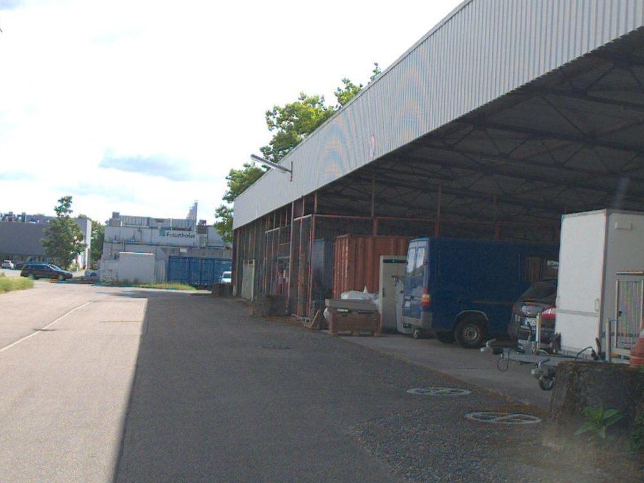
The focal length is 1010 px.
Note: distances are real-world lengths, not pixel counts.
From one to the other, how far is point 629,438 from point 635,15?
420 cm

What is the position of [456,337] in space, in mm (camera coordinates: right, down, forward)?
(2914, 1977, 21904)

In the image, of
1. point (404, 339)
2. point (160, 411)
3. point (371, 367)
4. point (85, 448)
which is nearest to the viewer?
point (85, 448)

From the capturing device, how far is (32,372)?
14.7 m

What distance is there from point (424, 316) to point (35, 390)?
35.8 feet

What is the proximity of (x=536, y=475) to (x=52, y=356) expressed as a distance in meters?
11.8

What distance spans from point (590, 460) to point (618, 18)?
4693mm

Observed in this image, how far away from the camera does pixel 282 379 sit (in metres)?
14.5

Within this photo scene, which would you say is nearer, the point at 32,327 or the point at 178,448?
the point at 178,448

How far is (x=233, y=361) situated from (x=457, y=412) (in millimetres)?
6529

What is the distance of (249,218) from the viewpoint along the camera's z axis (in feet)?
168

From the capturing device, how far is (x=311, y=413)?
1103 cm

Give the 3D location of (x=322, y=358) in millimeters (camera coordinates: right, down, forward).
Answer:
(10, 2016, 18175)

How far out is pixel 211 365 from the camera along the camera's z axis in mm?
16349

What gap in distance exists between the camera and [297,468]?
7923 mm

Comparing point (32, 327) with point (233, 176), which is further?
point (233, 176)

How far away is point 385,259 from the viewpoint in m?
26.5

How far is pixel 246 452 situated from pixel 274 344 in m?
12.8

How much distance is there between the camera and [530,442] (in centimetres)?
916

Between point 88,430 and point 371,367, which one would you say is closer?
point 88,430

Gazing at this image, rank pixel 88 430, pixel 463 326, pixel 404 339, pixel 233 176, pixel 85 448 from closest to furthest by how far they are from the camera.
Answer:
pixel 85 448
pixel 88 430
pixel 463 326
pixel 404 339
pixel 233 176

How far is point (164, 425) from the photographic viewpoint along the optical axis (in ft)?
32.8

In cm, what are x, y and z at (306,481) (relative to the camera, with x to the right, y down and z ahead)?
(-12, 169, 739)
